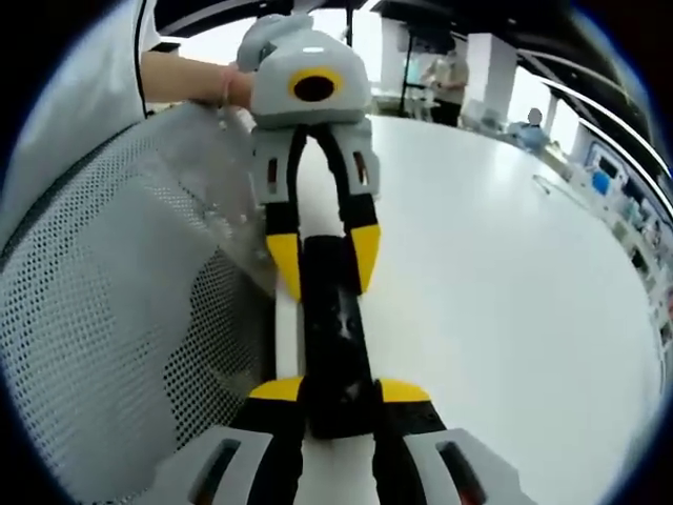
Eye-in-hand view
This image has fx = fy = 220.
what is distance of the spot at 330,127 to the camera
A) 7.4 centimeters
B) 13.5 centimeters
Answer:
B)
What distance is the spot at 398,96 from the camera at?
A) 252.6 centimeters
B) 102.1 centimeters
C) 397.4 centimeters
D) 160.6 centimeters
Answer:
D)
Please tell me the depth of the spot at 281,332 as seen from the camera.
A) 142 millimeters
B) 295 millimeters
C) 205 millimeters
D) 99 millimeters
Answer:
A)
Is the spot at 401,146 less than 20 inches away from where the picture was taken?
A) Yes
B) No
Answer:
A)
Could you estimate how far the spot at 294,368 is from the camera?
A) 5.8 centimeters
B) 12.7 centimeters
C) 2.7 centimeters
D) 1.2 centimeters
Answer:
B)
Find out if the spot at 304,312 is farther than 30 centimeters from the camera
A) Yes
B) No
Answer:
B)
